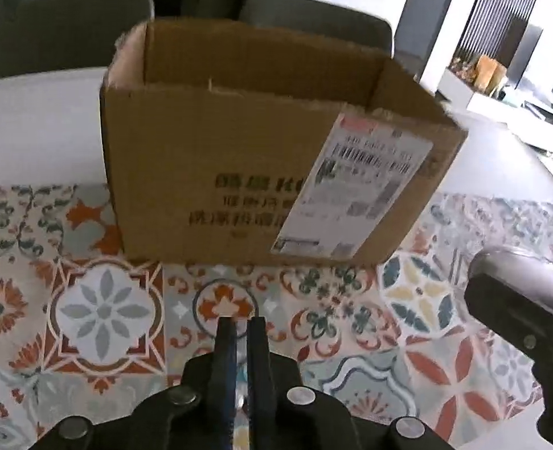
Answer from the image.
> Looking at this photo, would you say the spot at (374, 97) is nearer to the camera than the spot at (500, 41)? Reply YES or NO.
YES
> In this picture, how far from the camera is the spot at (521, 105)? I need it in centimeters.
235.2 cm
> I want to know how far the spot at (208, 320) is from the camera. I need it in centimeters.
24.7 cm
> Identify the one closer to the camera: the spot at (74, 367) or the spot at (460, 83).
the spot at (74, 367)
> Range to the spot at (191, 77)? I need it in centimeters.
29.6 cm
